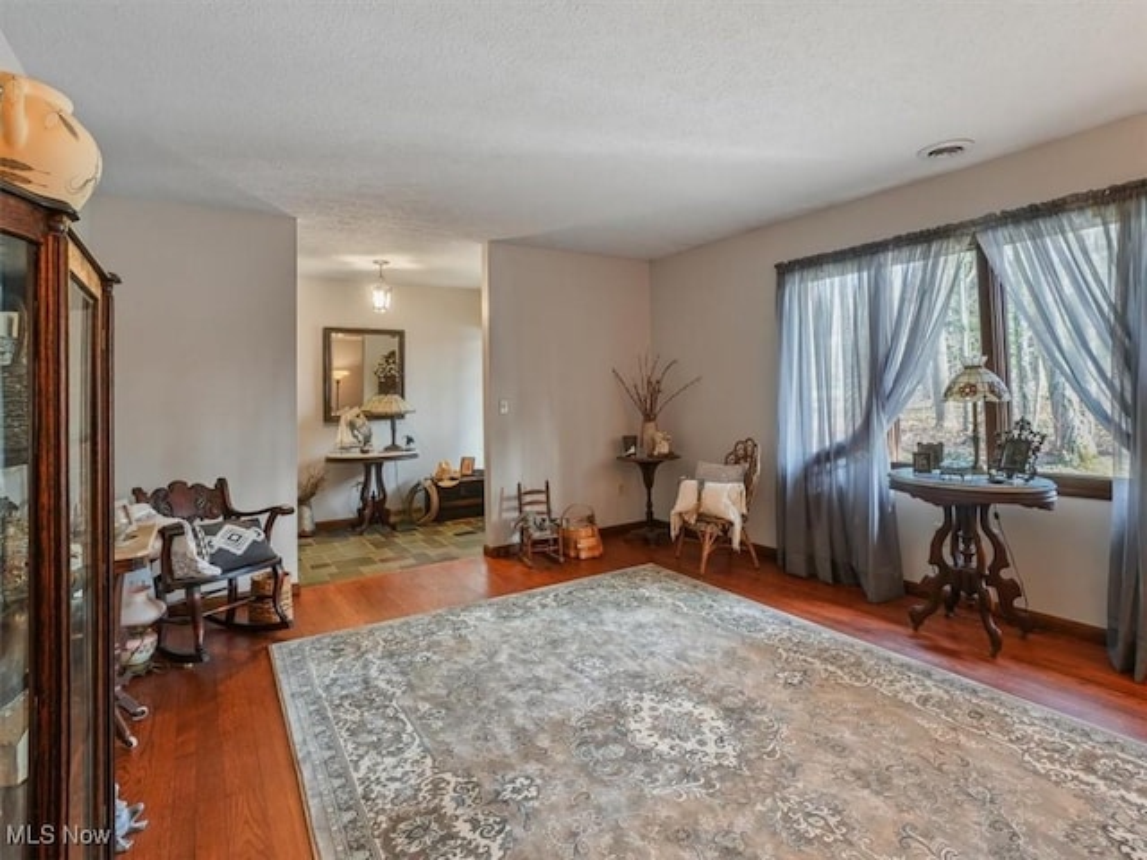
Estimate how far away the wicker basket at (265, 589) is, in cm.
334.2
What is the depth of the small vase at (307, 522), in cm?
562.9
